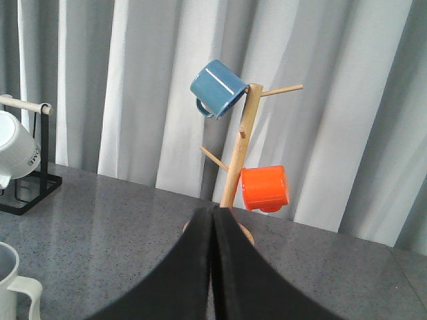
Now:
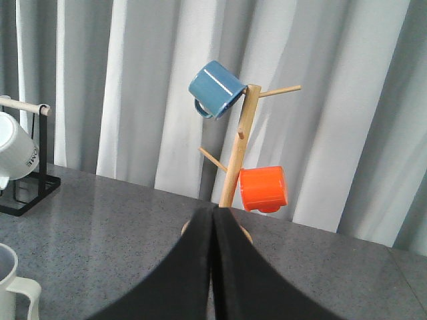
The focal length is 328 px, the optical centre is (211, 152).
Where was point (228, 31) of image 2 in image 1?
[230, 30]
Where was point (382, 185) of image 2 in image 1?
[384, 185]
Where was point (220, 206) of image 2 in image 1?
[221, 206]
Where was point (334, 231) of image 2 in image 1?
[335, 231]
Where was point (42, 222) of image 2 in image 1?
[43, 221]
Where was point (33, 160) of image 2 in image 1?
[34, 159]
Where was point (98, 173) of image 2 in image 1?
[99, 172]
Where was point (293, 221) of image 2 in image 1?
[295, 221]
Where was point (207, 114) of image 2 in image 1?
[209, 113]
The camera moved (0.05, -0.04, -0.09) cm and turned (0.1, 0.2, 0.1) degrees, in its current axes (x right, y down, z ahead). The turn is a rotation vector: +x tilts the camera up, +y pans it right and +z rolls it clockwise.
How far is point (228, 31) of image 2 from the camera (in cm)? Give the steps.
Same point in image 1: (230, 30)
Lens distortion: small
Corrected for the turn = (230, 30) rotated by (-0.1, -0.2, -0.1) degrees = (229, 31)
Parallax in x = 229 - 228 = 1 px, too small to triangulate
Depth by eye: about 61.8 cm
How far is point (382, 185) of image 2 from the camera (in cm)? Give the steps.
Same point in image 1: (384, 185)
Lens distortion: small
Corrected for the turn = (384, 185) rotated by (-0.1, -0.2, -0.1) degrees = (383, 185)
Parallax in x = 383 - 382 = 1 px, too small to triangulate
Depth by eye: about 65.4 cm
